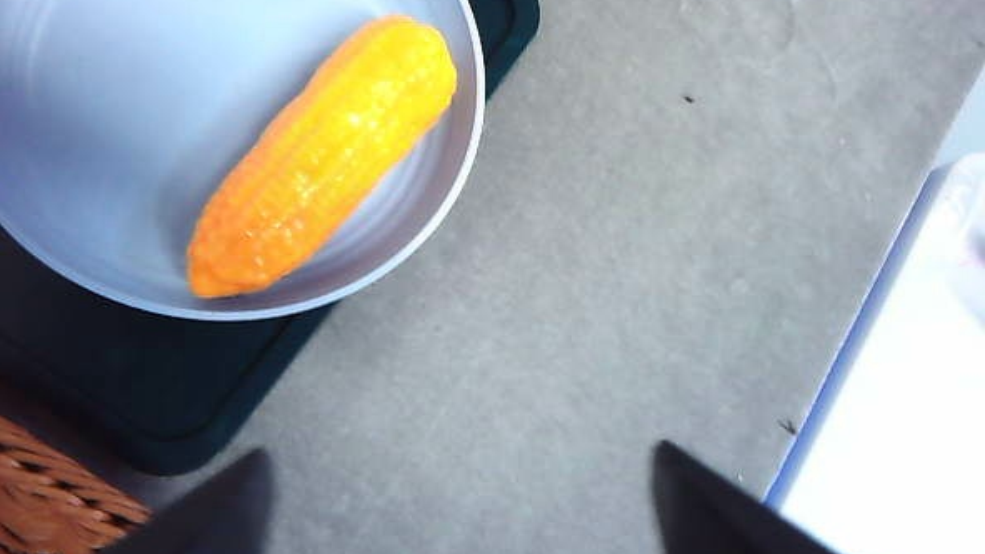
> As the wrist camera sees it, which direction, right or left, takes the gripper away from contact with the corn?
right
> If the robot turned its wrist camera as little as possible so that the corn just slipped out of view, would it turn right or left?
right
